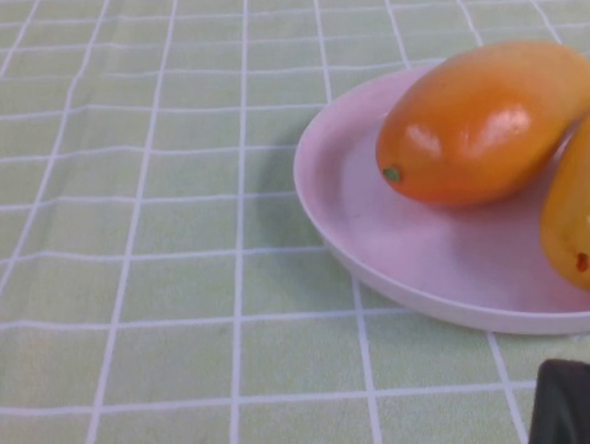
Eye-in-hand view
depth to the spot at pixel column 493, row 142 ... 12 in
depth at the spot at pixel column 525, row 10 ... 19 in
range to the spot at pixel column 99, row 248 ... 13 in
